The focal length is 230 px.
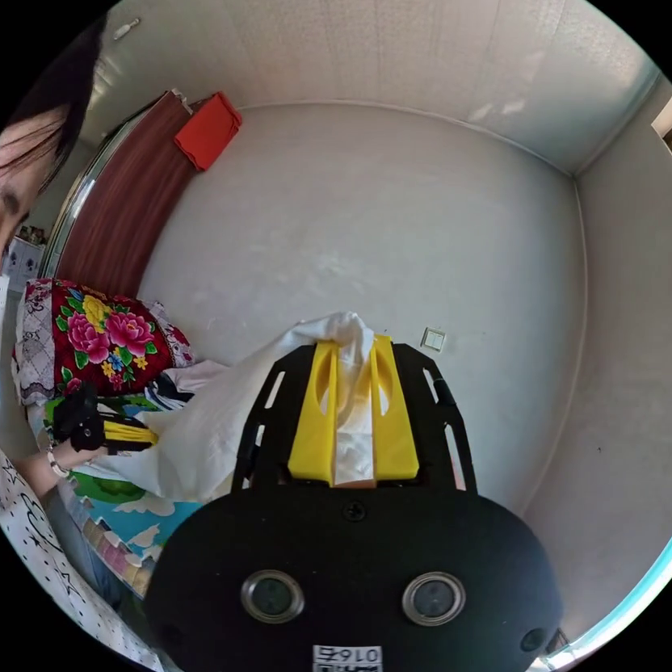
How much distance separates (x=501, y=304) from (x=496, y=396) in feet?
2.194

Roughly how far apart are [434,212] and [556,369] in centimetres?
157.9

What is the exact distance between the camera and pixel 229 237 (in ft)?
5.348

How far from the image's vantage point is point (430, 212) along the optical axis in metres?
1.449

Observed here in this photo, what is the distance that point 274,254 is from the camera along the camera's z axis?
156.9 cm

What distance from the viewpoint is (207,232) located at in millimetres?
1666

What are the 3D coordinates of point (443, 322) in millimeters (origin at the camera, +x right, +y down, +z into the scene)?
(709, -90, 1408)

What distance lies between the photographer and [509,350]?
1.332 metres

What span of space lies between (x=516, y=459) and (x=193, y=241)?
3205 mm

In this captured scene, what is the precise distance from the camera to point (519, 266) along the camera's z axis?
4.409 ft

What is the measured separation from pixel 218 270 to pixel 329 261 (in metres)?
0.879

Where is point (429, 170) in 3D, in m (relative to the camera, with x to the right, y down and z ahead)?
(0.729, -1.343, 1.462)

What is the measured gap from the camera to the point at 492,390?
133.4cm

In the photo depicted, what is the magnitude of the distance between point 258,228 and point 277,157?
0.759m

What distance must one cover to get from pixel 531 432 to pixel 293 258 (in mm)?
2245

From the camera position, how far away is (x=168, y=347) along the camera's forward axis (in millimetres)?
1314

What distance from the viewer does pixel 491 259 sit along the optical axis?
137.9 centimetres

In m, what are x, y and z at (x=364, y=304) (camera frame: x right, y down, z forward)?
(0.186, -0.209, 1.475)
